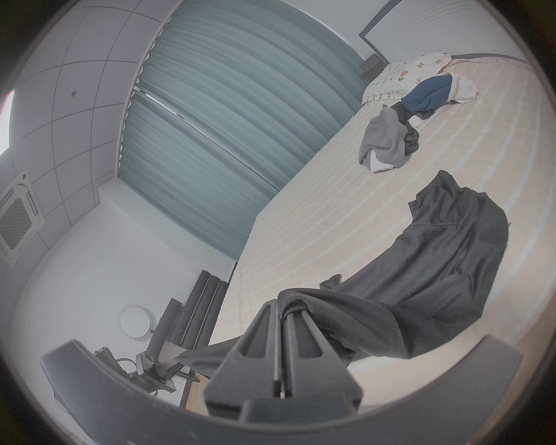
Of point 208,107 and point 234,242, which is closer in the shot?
point 208,107

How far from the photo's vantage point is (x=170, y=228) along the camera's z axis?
2214 mm

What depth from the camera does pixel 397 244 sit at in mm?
231

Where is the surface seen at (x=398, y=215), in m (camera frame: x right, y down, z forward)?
(0.281, -0.018, 0.289)

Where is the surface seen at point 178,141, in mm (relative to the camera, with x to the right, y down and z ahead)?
(-1227, -1008, 1513)

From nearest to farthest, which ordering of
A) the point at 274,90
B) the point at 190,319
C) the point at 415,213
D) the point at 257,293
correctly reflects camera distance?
the point at 415,213, the point at 257,293, the point at 274,90, the point at 190,319

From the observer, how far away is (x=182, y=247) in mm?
2208

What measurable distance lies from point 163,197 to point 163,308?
1.724 metres

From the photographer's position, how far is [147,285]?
173.6cm

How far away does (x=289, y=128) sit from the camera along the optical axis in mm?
1369

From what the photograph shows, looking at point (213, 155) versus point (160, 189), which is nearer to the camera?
point (213, 155)

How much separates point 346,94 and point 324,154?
33.54 inches

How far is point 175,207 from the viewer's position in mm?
2137

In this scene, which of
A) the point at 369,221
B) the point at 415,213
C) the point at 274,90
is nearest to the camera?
the point at 415,213

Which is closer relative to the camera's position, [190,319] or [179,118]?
[179,118]

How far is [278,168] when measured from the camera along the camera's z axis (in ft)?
5.341

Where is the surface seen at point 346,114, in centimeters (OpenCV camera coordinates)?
(68.5, -108.3, 120.6)

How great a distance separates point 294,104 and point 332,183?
113.3 cm

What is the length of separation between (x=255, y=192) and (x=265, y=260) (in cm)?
124.1

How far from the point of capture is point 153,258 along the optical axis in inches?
79.10

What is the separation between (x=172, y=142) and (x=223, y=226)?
1379 millimetres

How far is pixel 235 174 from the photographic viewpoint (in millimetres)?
1720

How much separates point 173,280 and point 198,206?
1297mm
